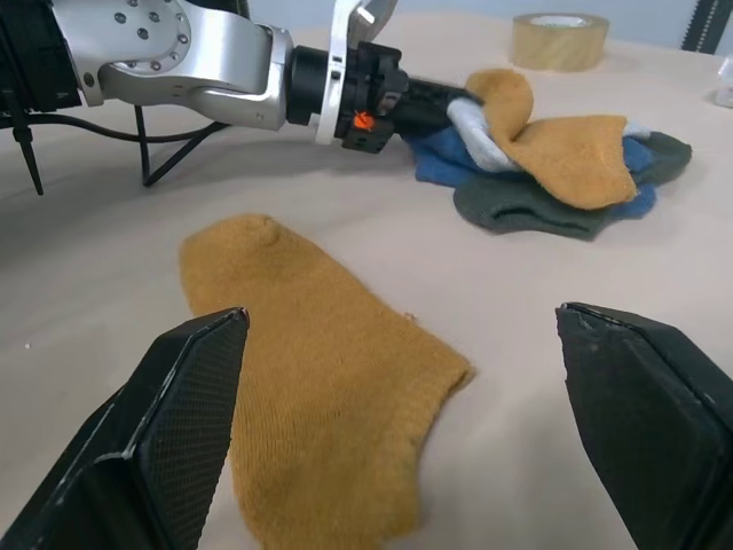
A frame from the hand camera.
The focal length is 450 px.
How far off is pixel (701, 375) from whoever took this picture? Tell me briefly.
Depth: 2.6 inches.
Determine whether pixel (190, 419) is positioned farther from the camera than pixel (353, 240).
No.
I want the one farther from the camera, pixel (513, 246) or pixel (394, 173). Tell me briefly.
Looks like pixel (394, 173).
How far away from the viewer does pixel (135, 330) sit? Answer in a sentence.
That's 8.0 inches.
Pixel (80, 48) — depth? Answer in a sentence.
The depth is 9.1 inches.
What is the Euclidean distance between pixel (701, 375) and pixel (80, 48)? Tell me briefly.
Close to 11.3 inches.
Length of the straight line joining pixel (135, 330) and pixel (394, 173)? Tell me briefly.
About 7.5 inches apart.
